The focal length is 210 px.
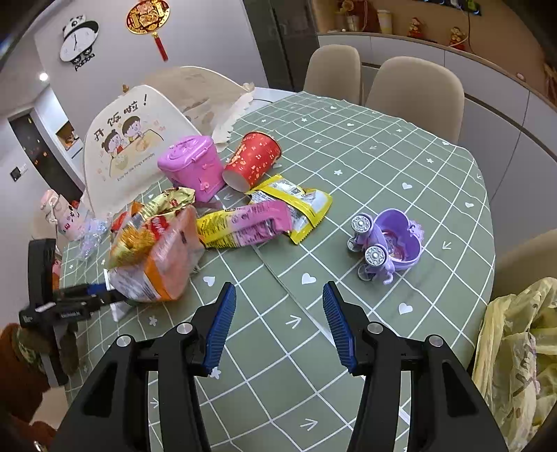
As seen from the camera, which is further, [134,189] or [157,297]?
[134,189]

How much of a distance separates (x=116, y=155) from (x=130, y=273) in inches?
14.43

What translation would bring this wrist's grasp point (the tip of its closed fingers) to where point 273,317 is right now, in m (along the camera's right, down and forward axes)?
(-0.007, 0.043, 0.065)

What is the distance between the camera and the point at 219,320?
8.7cm

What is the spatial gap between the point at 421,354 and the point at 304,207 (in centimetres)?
21.2

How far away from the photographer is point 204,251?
25.9cm

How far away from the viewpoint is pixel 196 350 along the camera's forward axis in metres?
0.067

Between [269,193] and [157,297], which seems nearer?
[157,297]

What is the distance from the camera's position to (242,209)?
24.8 centimetres

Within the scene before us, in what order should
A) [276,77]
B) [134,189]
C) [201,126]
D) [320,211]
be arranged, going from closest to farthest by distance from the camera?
1. [320,211]
2. [134,189]
3. [201,126]
4. [276,77]

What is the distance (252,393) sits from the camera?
0.501 feet

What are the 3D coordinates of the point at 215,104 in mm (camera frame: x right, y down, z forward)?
(-200, -408, 558)

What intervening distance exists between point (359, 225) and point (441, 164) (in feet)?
0.764

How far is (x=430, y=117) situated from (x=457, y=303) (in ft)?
2.341

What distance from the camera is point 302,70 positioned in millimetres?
1289

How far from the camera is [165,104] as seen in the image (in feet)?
1.229

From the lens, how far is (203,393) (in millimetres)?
157

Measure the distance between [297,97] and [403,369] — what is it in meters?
0.679

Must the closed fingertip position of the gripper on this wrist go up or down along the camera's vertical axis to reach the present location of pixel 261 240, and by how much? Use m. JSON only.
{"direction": "up", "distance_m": 0.030}

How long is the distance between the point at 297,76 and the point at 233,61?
2.128 feet

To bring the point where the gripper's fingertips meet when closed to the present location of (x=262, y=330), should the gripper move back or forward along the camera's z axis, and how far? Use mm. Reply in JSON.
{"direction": "forward", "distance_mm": 59}

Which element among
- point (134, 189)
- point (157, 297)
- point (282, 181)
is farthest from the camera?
point (134, 189)

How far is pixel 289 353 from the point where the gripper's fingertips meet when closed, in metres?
0.081

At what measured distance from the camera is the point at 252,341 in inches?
7.23

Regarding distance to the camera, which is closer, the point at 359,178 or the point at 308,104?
the point at 359,178

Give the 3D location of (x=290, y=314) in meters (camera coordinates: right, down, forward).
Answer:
(0.011, 0.075, 0.193)

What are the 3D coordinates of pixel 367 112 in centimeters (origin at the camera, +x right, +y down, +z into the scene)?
(20.5, -28.8, 41.2)
